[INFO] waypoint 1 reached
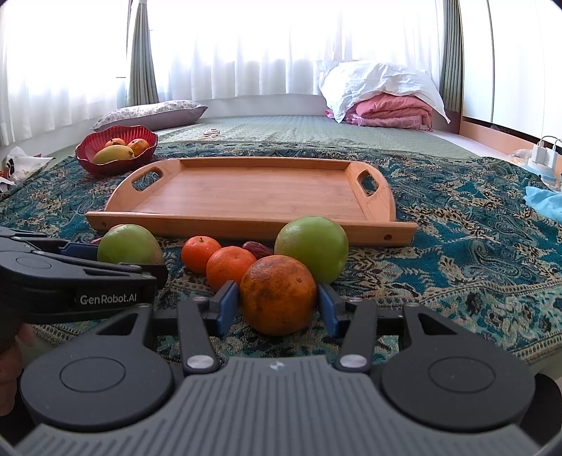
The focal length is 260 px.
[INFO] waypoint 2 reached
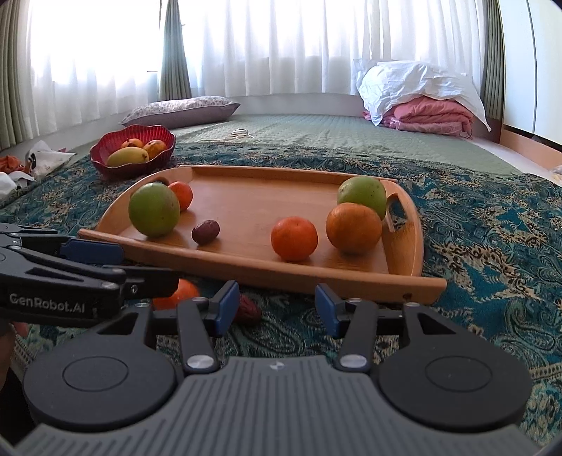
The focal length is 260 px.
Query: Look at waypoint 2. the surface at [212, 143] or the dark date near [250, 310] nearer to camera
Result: the dark date near [250, 310]
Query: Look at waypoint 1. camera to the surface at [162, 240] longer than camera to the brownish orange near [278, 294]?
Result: yes
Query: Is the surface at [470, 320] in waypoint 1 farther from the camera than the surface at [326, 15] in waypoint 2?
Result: no
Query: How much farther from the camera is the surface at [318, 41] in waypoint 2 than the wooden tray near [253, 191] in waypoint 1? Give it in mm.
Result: 1001 mm
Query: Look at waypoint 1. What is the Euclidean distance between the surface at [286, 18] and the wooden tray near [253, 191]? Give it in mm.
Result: 1646 mm
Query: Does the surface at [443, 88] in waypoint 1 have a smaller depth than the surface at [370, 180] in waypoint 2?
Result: no
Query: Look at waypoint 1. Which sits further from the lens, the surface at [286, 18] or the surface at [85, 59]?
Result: the surface at [286, 18]
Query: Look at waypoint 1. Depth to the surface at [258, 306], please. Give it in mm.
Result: 126 mm
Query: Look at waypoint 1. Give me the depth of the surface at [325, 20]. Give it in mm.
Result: 1333 mm
